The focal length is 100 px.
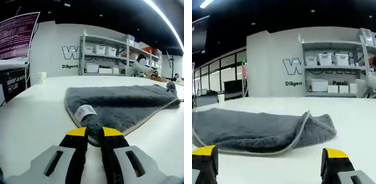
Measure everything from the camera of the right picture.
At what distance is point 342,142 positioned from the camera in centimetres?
21.7

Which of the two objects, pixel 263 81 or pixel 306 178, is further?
pixel 263 81

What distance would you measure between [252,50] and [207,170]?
3.323 meters

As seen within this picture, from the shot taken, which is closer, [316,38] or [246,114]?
[246,114]

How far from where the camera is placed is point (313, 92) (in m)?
2.295

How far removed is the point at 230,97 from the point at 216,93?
0.448 m

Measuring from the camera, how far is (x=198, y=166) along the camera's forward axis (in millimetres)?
51

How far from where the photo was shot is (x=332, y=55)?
2.477 m

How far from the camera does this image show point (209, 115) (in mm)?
423

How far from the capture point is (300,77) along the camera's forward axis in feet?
9.186

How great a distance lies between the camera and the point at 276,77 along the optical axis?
2964mm

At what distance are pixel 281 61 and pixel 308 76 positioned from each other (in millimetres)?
855

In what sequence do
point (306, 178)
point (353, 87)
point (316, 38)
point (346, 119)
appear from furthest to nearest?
point (316, 38), point (353, 87), point (346, 119), point (306, 178)

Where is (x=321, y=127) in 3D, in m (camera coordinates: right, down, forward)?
(0.102, 0.090, 0.255)

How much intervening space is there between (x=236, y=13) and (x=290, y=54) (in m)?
1.820

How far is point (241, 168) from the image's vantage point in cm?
13.4

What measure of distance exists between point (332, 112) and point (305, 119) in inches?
13.86

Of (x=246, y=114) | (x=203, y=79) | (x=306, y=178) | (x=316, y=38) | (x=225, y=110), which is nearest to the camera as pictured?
(x=306, y=178)

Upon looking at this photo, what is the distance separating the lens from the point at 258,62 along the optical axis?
2942 mm

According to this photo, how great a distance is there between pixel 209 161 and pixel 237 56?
4527 millimetres

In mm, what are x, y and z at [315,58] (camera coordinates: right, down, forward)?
(719, -757, 2198)

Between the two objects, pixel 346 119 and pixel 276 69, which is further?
pixel 276 69

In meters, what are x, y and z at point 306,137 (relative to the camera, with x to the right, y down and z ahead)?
(0.056, 0.105, 0.228)
